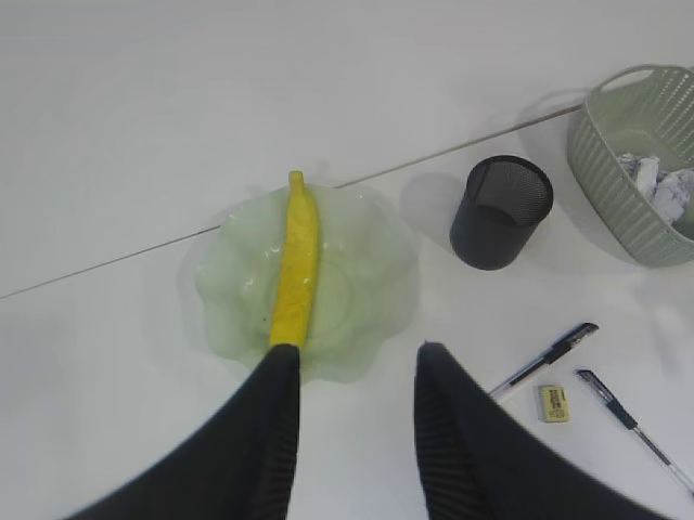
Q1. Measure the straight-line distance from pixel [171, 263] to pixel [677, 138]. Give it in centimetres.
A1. Around 61.0 cm.

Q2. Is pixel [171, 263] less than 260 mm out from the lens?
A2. No.

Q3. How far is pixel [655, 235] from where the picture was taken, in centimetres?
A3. Close to 53.3 cm.

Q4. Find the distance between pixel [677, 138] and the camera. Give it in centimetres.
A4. I'd estimate 64.3 cm.

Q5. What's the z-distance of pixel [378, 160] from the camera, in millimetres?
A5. The depth is 657 mm.

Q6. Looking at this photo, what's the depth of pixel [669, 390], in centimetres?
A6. Close to 53.6 cm.

